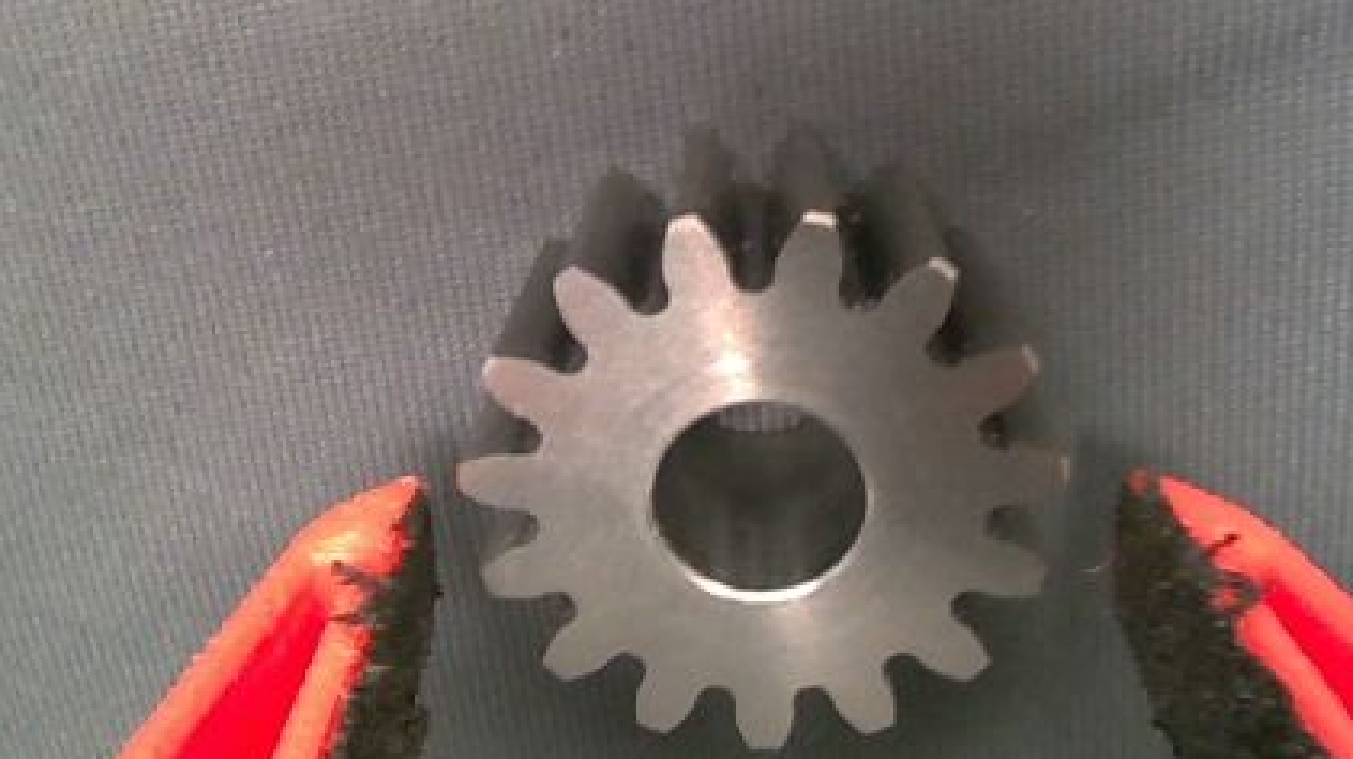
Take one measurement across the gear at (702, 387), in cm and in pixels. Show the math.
Actual size ≈ 4.0 cm
Edge pixels: (586, 218), (888, 658)
Apparent size = √((888 - 586)² + (658 - 218)²) = 534 px
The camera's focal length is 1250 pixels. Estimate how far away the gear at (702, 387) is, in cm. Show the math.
Distance from the camera = focal length × actual size / apparent size = 1250 × 4.0 / 534 = 9.4 cm
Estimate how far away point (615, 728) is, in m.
0.123
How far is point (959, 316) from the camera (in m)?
0.095
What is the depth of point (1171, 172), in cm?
10.3
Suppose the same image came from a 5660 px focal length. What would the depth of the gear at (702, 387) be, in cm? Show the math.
Distance from the camera = focal length × actual size / apparent size = 5660 × 4.0 / 534 = 42.4 cm
